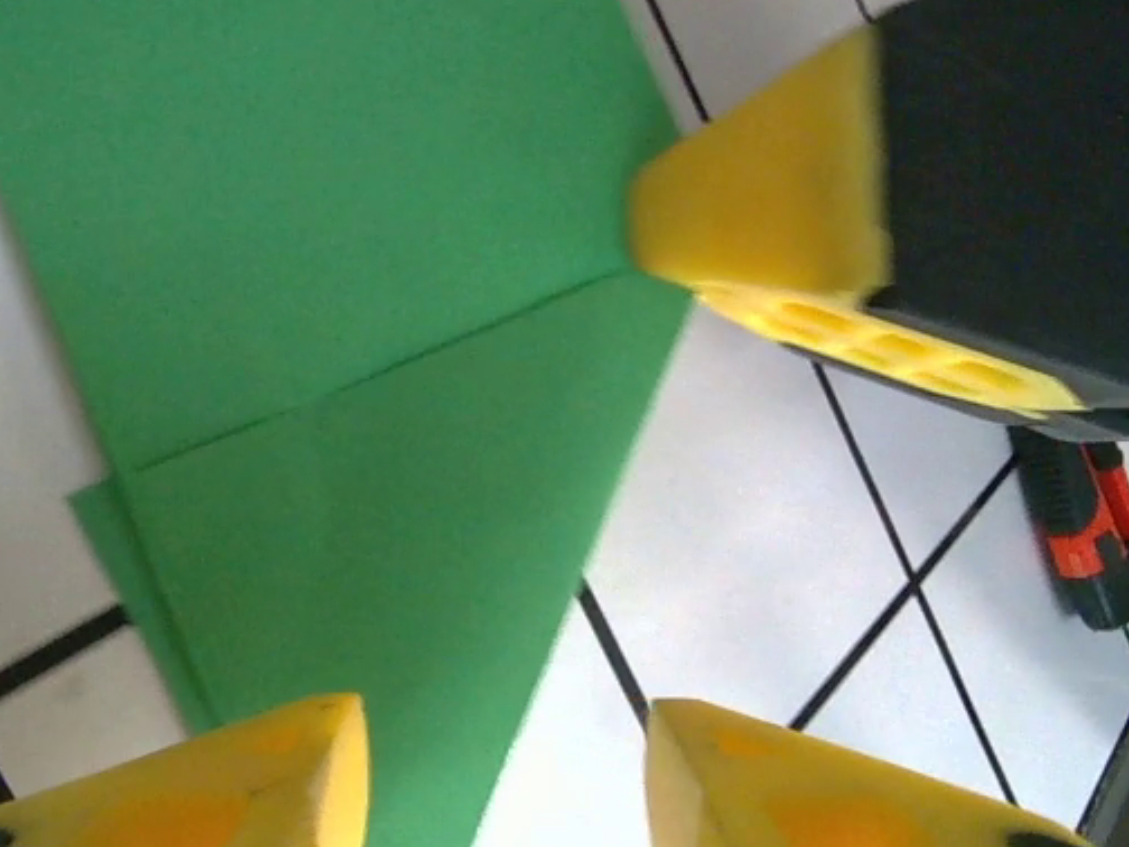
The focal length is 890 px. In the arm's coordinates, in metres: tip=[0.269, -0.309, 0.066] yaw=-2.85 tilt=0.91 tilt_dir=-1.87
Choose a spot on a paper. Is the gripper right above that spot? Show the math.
Paper: at (339, 281)
Going straight down, the gripper lands at: (291, 712)
Error right in the picture: about 0.001 m
Error up in the picture: about 0.071 m
Picture right, in the arm's axes = (cos(yaw), sin(yaw)) = (cos(-2.85), sin(-2.85)) = (-0.958, -0.287)
Picture up, in the arm's axes = (-sin(yaw), cos(yaw)) = (0.287, -0.958)
Move = error right * picture right + error up * picture up = 0.001 * (-0.958, -0.287) + 0.071 * (0.287, -0.958) = (0.019, -0.068) m
Goal = tip + move = (0.269, -0.309) + (0.019, -0.068) = (0.288, -0.377) m
Distance to move = sqrt(0.019^2 + (-0.068)^2) = 0.071 m
Lined up (within 0.02 m)? 0.071 >= 0.02, so no
